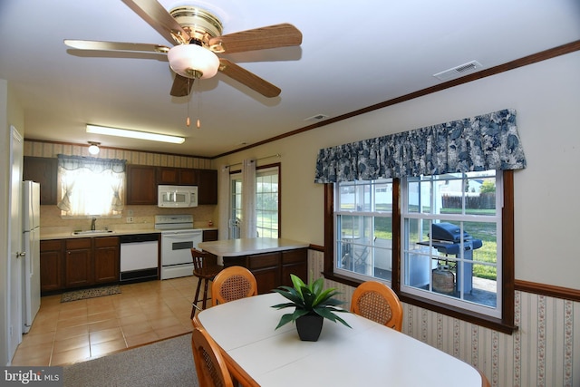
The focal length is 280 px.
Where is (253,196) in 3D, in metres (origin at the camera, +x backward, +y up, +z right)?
(-4.74, -0.05, -0.62)

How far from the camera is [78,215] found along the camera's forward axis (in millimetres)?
4820

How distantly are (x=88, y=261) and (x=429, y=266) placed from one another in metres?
4.91

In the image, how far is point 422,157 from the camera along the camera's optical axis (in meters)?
2.38

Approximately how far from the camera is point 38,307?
3625mm

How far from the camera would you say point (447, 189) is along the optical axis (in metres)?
2.40

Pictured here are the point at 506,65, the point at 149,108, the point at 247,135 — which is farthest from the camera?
the point at 247,135

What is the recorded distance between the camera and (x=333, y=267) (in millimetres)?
3379

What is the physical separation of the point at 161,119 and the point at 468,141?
321 centimetres

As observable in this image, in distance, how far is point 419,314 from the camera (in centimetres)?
246

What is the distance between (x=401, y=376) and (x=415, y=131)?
1.93m

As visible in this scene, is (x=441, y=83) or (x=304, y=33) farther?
(x=441, y=83)

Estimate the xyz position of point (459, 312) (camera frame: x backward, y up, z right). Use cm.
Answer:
(-218, -93, 133)

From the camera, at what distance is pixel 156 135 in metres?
4.07

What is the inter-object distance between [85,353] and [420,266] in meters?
3.28

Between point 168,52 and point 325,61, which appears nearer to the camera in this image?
point 168,52

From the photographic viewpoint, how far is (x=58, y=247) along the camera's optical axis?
4250 mm

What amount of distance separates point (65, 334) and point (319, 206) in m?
3.16

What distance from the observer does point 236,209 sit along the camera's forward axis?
5.60 meters

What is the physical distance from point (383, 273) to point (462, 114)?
1.65m

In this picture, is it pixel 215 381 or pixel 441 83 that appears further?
pixel 441 83

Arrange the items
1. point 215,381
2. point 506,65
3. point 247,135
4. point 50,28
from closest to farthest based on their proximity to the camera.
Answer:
1. point 215,381
2. point 50,28
3. point 506,65
4. point 247,135

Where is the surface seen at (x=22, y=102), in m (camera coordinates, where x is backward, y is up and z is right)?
(-2.81, 0.91, -2.69)
